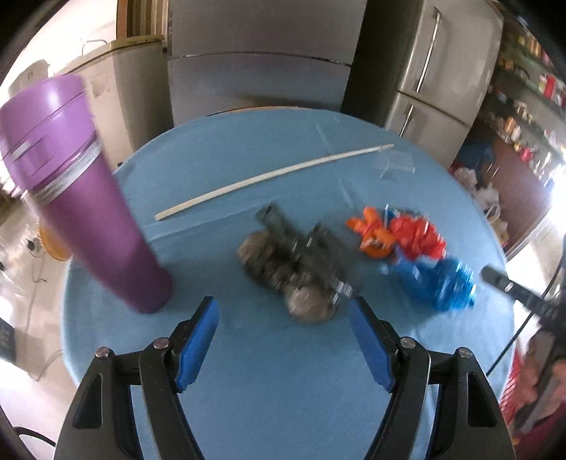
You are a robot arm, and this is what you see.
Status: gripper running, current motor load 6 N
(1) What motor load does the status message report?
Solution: 6 N
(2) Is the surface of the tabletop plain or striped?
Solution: plain
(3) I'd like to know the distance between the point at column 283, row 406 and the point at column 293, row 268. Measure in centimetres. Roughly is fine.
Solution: 14 cm.
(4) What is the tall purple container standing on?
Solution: the blue tabletop
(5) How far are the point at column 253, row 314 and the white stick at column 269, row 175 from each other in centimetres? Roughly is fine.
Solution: 22 cm.
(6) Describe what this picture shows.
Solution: A black gripper reaches over a blue table holding a purple container, a long pale stick and several small soft-looking items in grey, brown, orange, red and blue.
